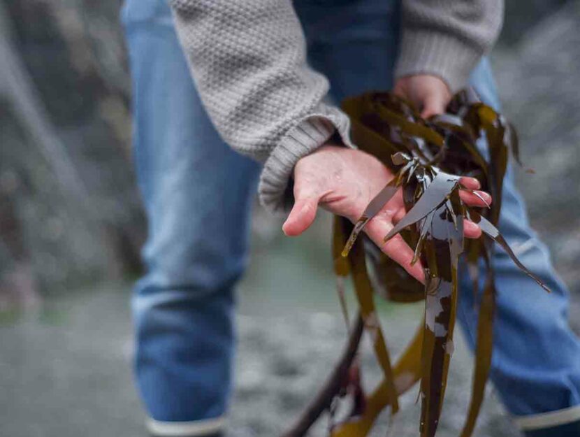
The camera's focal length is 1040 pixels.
I want to know how far the ribbed cuff seen at (295, 151) is from the camera. Answer in inches. Just the number. 34.8
depth of point (188, 374)
Answer in inches. Just the number. 46.9
The brown kelp blade seen at (371, 314) and point (147, 156): which is further from the camera? point (147, 156)
How far does the camera sit from point (142, 371), in inches? Just the number. 47.6
How far away does point (441, 366) sit from the point where this was shot, in inches? Just the number. 32.6
Now find how far point (188, 374) is from the brown kelp blade seen at (371, 314). Answer in inches. Just the number. 13.8
Estimate how far point (441, 366) lies from the ribbed cuff seen at (295, 151) in the physical scene. Answer in inches. Just the number. 8.5
Determine the distance from point (147, 156) to point (142, 371). Answer in inches. Just the number. 9.8
